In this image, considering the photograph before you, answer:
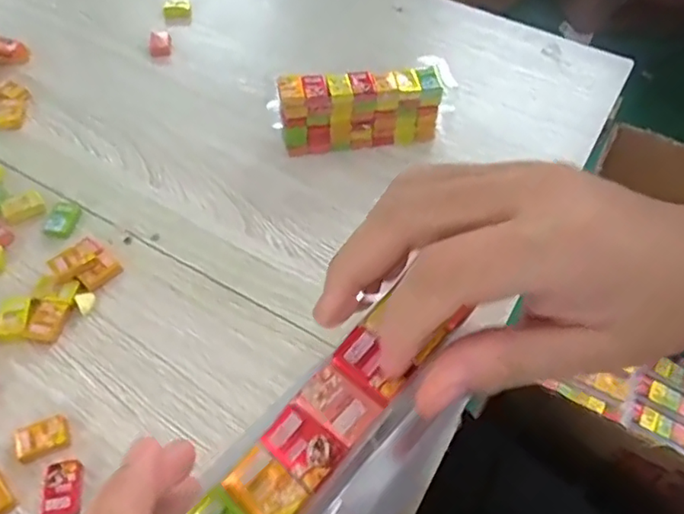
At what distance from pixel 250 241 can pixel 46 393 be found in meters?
0.157

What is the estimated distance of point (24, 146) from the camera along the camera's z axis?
455mm

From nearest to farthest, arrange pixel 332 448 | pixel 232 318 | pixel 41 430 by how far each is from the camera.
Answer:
1. pixel 332 448
2. pixel 41 430
3. pixel 232 318

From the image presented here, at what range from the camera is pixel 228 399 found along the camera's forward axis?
33.6 cm

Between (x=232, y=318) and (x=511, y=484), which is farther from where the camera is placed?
(x=511, y=484)

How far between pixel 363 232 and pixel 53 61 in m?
0.458

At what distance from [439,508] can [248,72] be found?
403 mm

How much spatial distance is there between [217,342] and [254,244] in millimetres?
79

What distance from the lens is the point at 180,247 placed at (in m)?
0.401

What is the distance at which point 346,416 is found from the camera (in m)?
0.188

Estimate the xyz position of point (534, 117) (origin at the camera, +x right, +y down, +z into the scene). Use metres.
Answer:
(0.169, -0.123, 0.511)

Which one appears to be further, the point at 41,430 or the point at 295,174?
the point at 295,174

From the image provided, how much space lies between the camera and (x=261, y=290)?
1.254 feet

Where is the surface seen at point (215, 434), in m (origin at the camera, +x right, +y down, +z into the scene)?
(-0.070, 0.099, 0.323)

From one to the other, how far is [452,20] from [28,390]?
0.503 m

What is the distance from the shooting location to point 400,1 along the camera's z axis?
0.619 m

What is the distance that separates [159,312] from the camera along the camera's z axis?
369 mm

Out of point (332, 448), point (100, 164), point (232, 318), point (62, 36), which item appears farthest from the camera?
point (62, 36)

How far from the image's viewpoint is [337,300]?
19.5cm

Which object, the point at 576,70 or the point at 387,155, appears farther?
the point at 576,70

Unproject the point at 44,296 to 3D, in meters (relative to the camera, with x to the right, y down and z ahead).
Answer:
(-0.188, 0.025, 0.368)

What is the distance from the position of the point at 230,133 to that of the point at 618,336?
1.204 ft

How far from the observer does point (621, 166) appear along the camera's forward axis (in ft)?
2.625
